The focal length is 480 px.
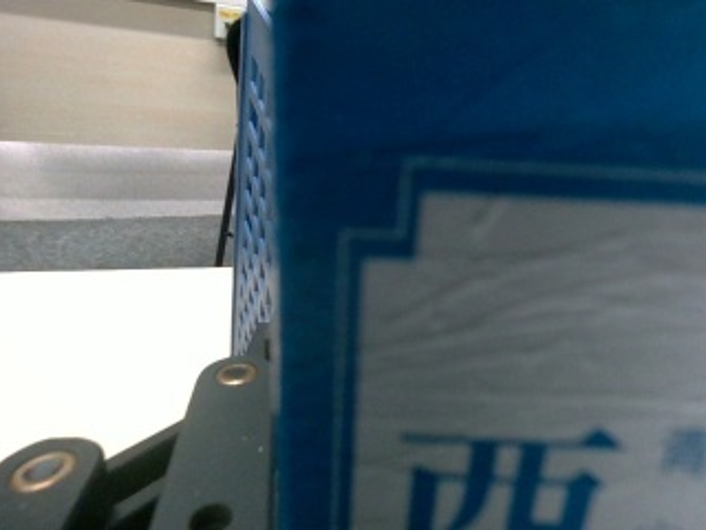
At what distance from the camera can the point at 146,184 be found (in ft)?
5.900

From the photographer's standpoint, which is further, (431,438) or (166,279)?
(166,279)

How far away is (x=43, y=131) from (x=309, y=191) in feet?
5.453

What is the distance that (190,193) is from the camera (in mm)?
1795

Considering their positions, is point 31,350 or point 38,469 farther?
point 31,350

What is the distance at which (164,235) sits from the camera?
1622 mm

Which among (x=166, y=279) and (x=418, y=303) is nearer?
(x=418, y=303)

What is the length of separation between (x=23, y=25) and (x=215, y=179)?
29.53 inches

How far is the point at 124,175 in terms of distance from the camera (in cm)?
181.1

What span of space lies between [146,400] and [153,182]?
1.636 meters

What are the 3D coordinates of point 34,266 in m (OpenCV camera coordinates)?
(-0.930, 0.003, 1.392)

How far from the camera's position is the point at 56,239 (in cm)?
150.1

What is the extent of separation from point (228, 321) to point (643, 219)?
410 mm

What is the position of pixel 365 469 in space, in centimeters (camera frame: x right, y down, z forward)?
(0.1, 2.3, 5.3)

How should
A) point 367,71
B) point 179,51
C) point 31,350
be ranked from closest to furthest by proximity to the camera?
point 367,71
point 31,350
point 179,51

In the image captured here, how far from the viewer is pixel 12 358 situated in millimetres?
353

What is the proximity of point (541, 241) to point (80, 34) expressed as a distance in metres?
1.557

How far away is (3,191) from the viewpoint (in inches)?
64.00

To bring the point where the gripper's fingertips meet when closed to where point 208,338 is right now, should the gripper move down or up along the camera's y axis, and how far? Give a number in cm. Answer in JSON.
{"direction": "down", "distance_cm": 5.5}

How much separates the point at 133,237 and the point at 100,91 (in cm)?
45.9

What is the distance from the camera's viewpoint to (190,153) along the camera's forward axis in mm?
1851

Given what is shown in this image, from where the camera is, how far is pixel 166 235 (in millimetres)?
1625

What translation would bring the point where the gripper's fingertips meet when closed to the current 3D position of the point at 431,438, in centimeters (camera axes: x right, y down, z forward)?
(-0.2, 1.1, -6.2)

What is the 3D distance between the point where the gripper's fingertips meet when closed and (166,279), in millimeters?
385

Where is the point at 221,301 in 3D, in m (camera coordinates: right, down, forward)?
(-0.121, 0.034, 0.443)

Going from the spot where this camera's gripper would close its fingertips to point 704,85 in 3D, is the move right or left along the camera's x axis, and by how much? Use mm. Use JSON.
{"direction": "right", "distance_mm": 18}

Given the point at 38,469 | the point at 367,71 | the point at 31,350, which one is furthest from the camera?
the point at 31,350
